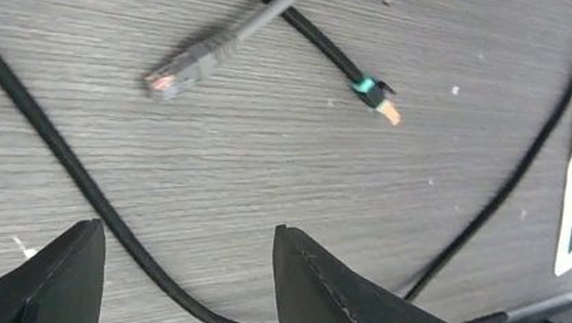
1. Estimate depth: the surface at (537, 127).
49 centimetres.
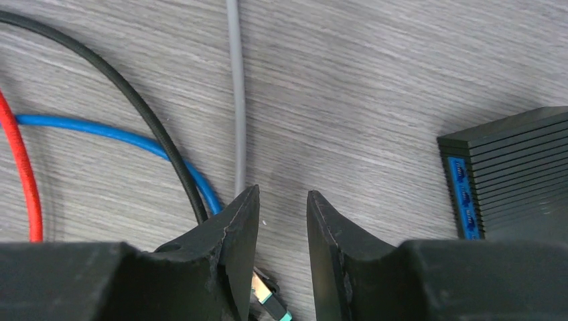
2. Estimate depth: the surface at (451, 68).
17 centimetres.
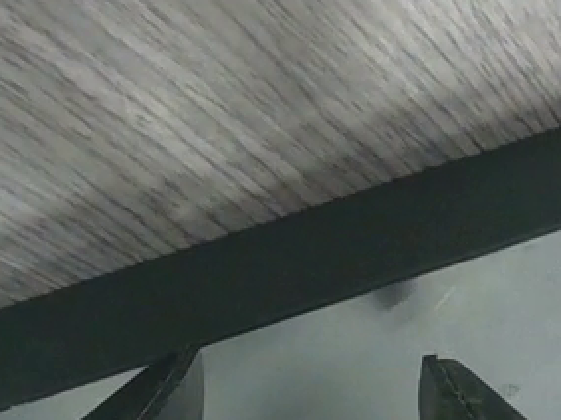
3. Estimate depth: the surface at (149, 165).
15 centimetres.
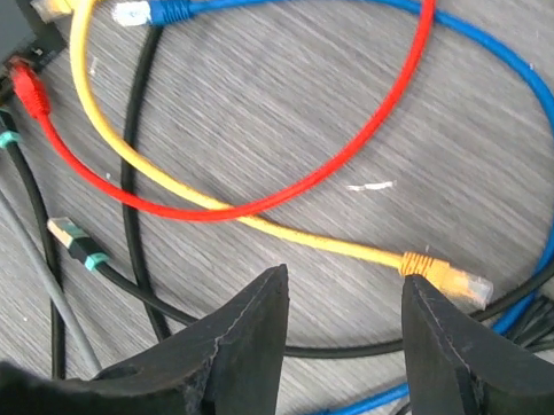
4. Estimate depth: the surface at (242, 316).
10 centimetres.
